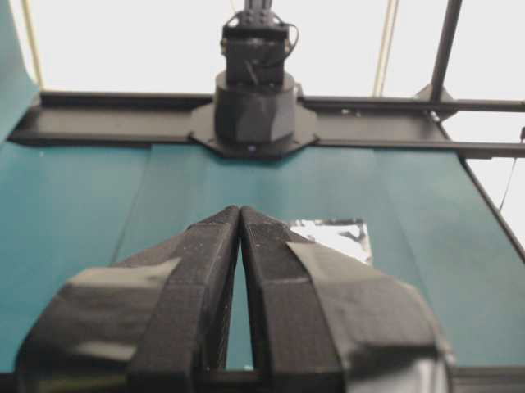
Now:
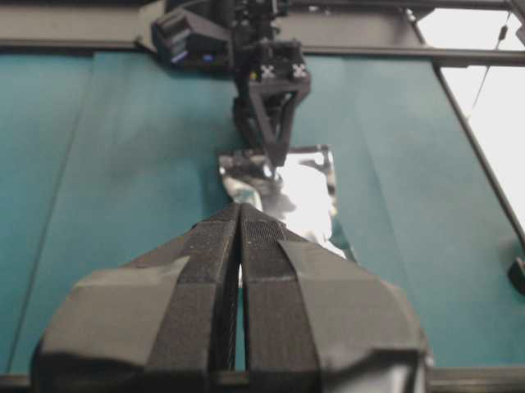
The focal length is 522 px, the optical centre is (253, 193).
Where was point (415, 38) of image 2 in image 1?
[440, 135]
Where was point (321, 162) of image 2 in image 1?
[356, 234]
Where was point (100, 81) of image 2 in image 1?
[157, 166]
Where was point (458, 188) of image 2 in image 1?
[488, 259]
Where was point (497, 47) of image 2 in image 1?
[518, 142]
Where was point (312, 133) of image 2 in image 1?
[347, 210]
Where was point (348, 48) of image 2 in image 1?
[378, 142]
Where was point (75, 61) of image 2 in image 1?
[135, 151]
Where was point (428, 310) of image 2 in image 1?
[465, 363]
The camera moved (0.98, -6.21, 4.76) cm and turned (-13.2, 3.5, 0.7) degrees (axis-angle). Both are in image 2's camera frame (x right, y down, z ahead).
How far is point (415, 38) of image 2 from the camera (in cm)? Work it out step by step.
Match in image 1: (440, 135)
Lens distortion: small
Without the rotation = (440, 135) rotated by (13.2, -3.5, -0.7) degrees = (412, 8)
Disparity in y = 8 − 38 = -30 px
Pixels from centre = 8 − 193 = -185 px
Depth = (focal length × move down − pixels from centre × move ahead) ÷ disparity = (522 × (-6.21) − (-185) × 4.76) ÷ (-30) = (-3241.62 − (-880.6)) ÷ (-30) = -2361.02 ÷ (-30) = 78.7 cm
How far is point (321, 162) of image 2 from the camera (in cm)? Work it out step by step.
Match in image 1: (356, 234)
Lens distortion: small
Without the rotation = (356, 234) rotated by (13.2, -3.5, -0.7) degrees = (324, 112)
Disparity in y = 112 − 162 = -50 px
Pixels from centre = 112 − 193 = -81 px
Depth = (focal length × move down − pixels from centre × move ahead) ÷ disparity = (522 × (-6.21) − (-81) × 4.76) ÷ (-50) = (-3241.62 − (-385.56)) ÷ (-50) = -2856.06 ÷ (-50) = 57.1 cm
